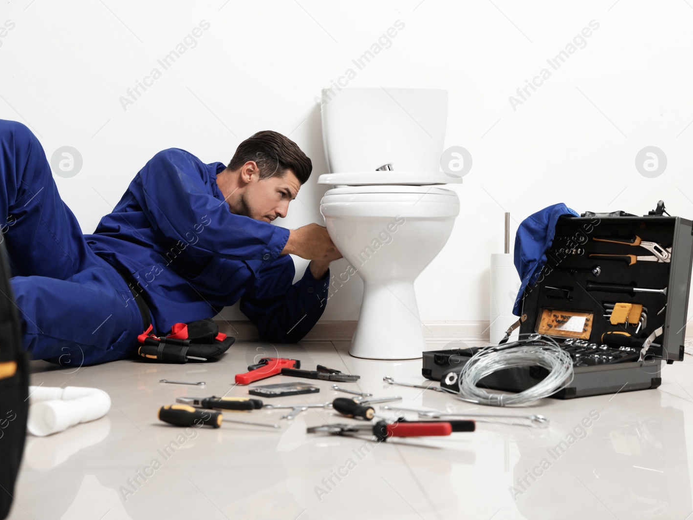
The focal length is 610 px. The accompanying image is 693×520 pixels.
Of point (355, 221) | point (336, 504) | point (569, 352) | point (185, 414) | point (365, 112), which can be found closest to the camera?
point (336, 504)

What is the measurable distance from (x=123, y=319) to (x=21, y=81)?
1.00 meters

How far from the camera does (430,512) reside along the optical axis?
0.72 m

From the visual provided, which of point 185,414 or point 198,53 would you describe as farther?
point 198,53

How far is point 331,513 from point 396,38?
6.04 ft

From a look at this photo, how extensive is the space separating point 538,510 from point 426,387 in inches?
26.9

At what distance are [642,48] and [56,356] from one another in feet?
7.36

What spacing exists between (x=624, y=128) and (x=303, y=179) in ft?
4.08

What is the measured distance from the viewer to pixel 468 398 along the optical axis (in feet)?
4.18

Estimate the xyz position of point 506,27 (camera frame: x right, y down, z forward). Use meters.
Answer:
(0.59, -0.85, 2.24)

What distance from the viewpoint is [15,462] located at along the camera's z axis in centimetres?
48

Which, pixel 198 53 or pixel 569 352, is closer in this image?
pixel 569 352

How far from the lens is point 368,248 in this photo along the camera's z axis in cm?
175

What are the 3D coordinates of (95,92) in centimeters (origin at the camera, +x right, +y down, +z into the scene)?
(-85, -57, 210)

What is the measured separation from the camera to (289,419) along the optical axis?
1110mm

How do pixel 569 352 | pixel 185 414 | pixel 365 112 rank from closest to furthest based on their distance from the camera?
1. pixel 185 414
2. pixel 569 352
3. pixel 365 112

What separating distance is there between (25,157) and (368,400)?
1.00 meters

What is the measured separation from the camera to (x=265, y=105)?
84.9 inches

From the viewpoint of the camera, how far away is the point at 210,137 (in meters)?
2.14

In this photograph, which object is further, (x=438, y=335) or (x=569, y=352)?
(x=438, y=335)

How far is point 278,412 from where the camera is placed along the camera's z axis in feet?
3.82

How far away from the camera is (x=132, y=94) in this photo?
2.11 meters

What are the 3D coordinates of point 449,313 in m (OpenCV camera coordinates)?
(0.38, 0.20, 2.26)
